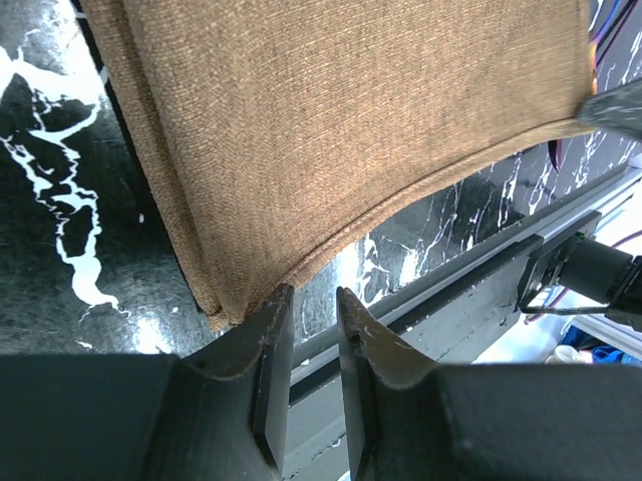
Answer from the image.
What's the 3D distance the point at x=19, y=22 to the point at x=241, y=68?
About 5.1 centimeters
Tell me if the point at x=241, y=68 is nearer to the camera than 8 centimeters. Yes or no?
No
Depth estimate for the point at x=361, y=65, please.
About 14.6 centimeters
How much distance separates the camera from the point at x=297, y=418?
About 22.9 centimeters
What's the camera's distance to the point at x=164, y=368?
About 3.5 centimeters
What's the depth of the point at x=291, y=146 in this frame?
About 14.0 centimeters
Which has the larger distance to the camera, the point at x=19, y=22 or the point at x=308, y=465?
The point at x=308, y=465
